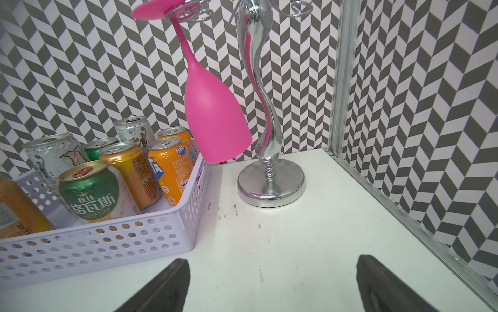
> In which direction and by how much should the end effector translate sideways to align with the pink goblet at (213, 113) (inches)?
left by 2.6in
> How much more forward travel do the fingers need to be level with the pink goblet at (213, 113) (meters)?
approx. 0.162m
